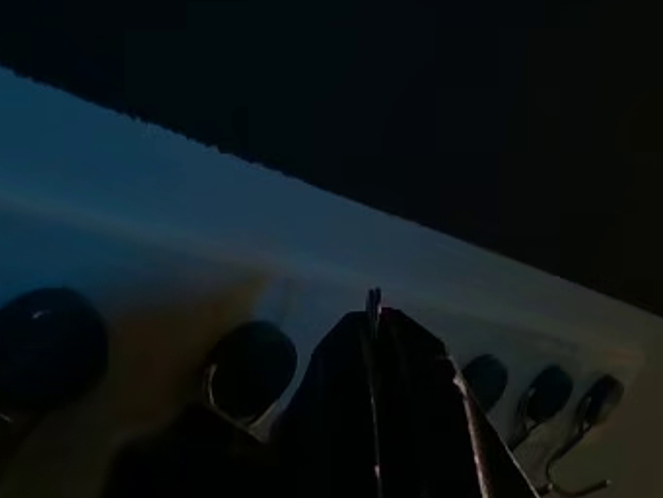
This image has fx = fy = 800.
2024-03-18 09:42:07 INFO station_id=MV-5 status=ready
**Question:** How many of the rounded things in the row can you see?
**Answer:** Five

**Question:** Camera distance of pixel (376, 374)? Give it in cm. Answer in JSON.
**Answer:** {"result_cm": 9.2}

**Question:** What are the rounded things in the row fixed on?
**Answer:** On a pale board

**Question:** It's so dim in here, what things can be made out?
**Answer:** A pale board, dark round knobs, thin curved metal hooks and a dark gripper.

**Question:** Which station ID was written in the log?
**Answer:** MV-5

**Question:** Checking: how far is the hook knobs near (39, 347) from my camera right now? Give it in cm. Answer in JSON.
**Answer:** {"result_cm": 11.1}

